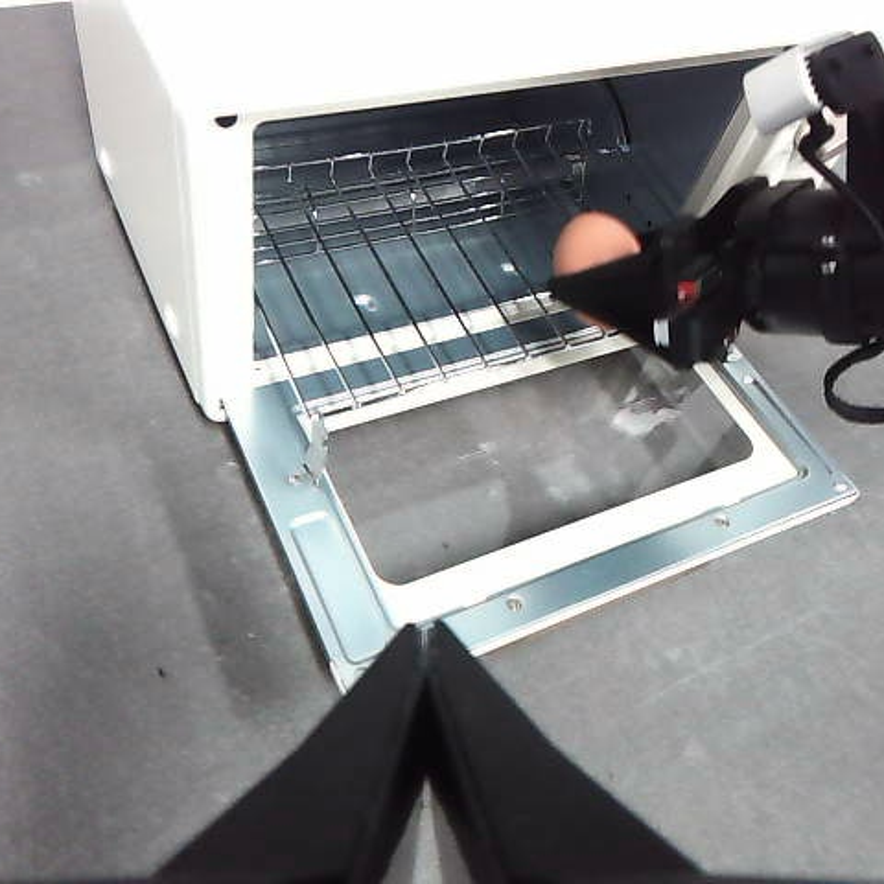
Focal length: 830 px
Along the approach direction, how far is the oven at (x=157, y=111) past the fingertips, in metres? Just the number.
0.218
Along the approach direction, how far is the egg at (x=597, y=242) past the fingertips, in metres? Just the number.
0.328
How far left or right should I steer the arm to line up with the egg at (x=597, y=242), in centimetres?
8.5 right
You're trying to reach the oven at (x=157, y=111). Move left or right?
left
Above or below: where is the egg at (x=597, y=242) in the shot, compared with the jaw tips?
above
